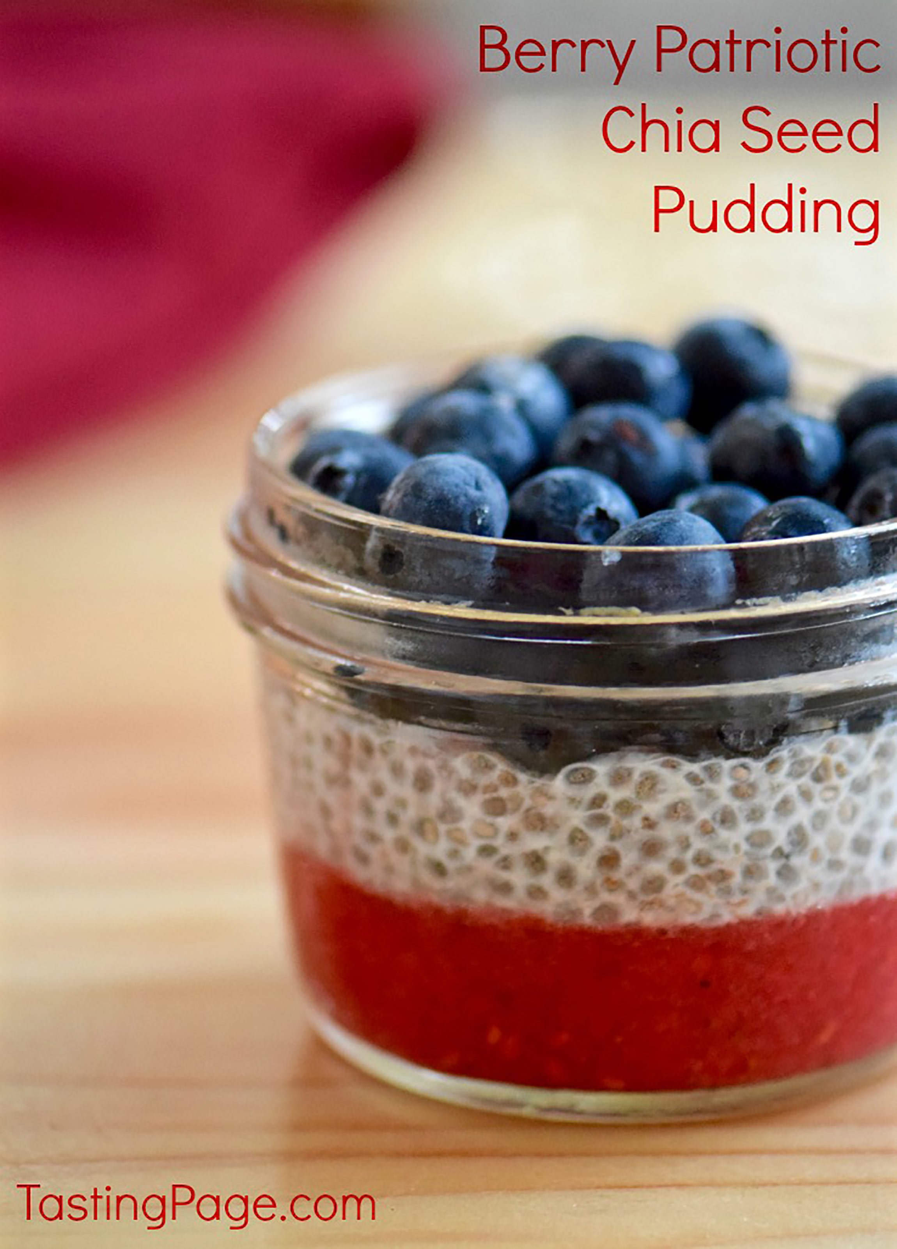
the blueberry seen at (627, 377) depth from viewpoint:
0.26 metres.
